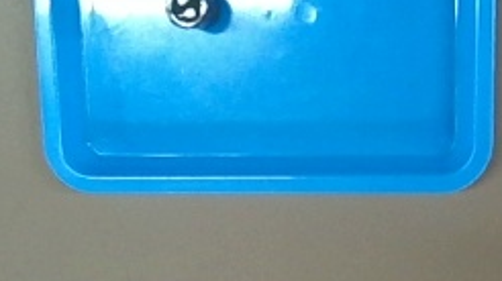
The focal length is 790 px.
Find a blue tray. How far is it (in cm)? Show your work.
Pixel: (476, 7)
Opposite edges: (33, 6), (496, 6)
Size in the image = 496 − 33 = 463 px
Real size ≈ 33.4 cm
Depth = focal length × real size / size in the image = 790 × 33.4 / 463 = 57.0 cm
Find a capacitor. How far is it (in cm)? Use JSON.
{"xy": [194, 7], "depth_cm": 55.1}
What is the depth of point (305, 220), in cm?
62.1
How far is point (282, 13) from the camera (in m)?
0.593
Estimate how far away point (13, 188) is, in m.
0.623
